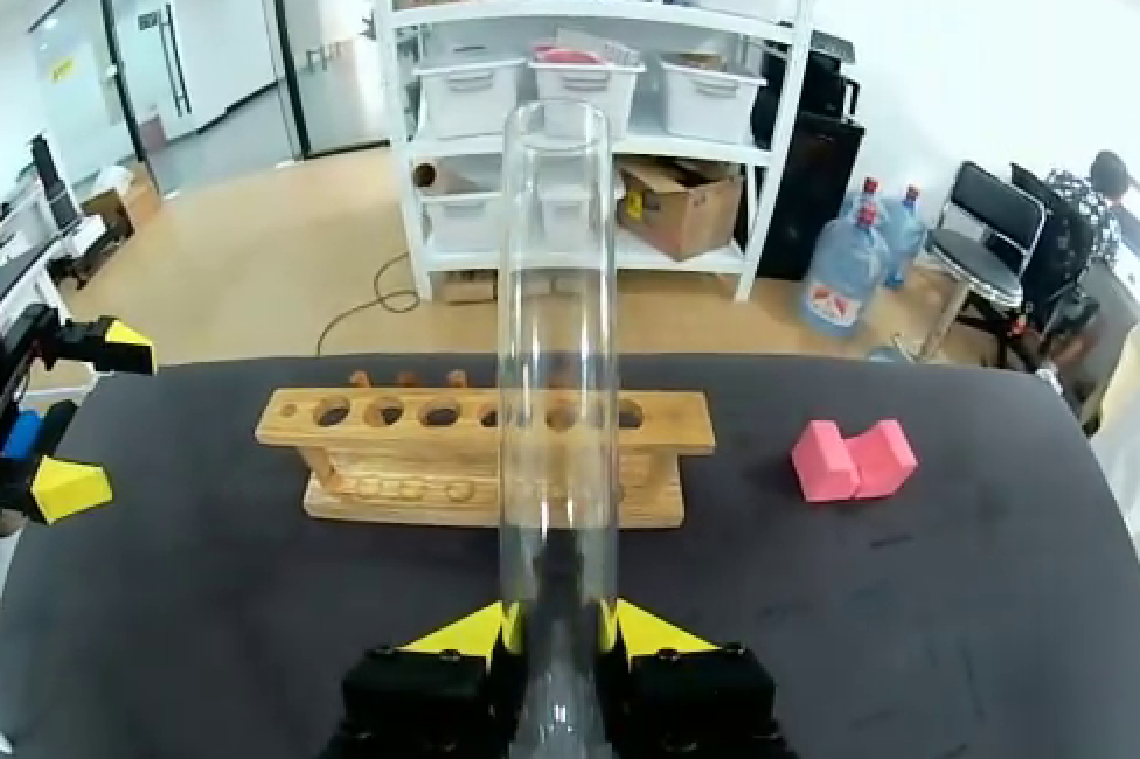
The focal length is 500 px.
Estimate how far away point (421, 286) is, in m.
1.633
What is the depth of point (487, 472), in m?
0.298
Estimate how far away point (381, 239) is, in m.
1.958
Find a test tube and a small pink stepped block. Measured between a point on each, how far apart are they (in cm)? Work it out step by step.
Test tube: pixel (554, 349), depth ~ 9.9 cm
Small pink stepped block: pixel (867, 465), depth ~ 30.4 cm
Offset in the image plane ~ 21.5 cm
Depth offset = 30.4 - 9.9 = 20.5 cm
Total distance = sqrt(offset in the image plane**2 + depth offset**2) = sqrt(21.5**2 + 20.5**2) = 29.7 cm
